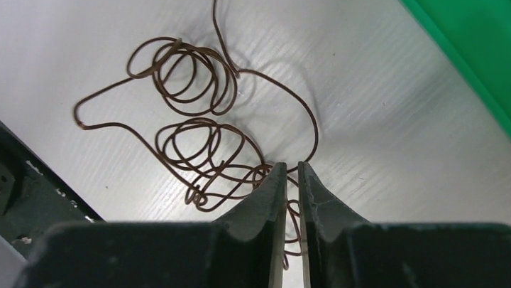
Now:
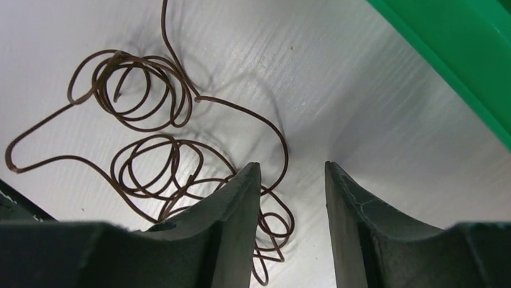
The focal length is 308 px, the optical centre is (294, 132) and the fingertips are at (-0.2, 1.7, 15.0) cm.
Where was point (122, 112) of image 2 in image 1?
[169, 94]
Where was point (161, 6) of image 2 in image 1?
out of view
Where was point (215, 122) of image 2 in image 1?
[252, 114]
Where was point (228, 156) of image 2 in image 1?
[260, 148]
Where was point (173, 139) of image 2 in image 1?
[214, 122]
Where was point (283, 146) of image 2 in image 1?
[314, 136]
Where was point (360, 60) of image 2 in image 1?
[395, 71]
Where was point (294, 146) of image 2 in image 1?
[324, 141]
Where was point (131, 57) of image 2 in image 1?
[188, 45]
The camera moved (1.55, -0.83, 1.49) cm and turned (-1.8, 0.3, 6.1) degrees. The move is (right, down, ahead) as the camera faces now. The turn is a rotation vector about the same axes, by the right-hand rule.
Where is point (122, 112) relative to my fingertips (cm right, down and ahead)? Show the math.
Same point in image 1: (169, 94)
Lens distortion: small
Without the rotation = (169, 94) rotated by (1.8, -0.3, -6.1) degrees = (163, 98)
Parallax in x = 163 - 122 = 41 px
Pixels from centre = 163 - 294 = -131 px
Depth = (focal length · move right - pixels from centre · move ahead) / parallax = (308 · 1.55 - (-131) · 1.49) / 41 = (477.4 - (-195.19)) / 41 = 672.59 / 41 = 16.4 cm
Right of the camera = (x - centre x) · depth / focal length = (122 - 294) · 16.4 / 308 = -9.2 cm
Down from the camera = (y - centre y) · depth / focal length = (112 - 132) · 16.4 / 308 = -1.1 cm
Offset = (right, down, depth) - fingertips = (-9.2, -1.1, 16.4) - (-0.2, 1.7, 15.0) = (-9.0, -2.8, 1.4) cm
Between the fingers? no
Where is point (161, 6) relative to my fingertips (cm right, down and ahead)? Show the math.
Same point in image 1: out of view, so can't triangulate
Depth by eye ≈ 14.5 cm
Right of the camera = (x - centre x) · depth / focal length = (161 - 294) · 14.5 / 308 = -6.3 cm
Down from the camera = (y - centre y) · depth / focal length = (6 - 132) · 14.5 / 308 = -5.9 cm
Offset = (right, down, depth) - fingertips = (-6.3, -5.9, 14.5) - (-0.2, 1.7, 15.0) = (-6.1, -7.6, -0.5) cm
Between the fingers? no
